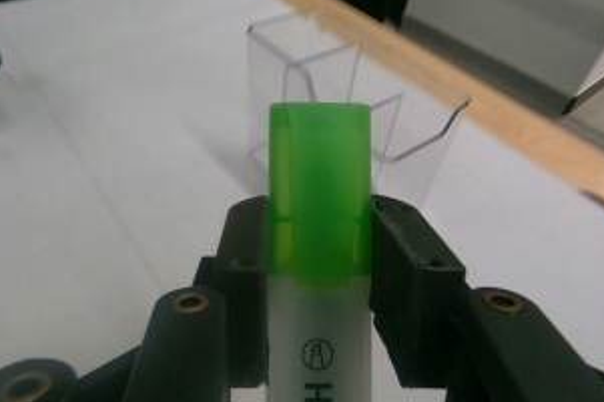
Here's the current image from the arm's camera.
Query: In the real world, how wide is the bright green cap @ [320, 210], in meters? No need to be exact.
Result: 0.02 m or so.
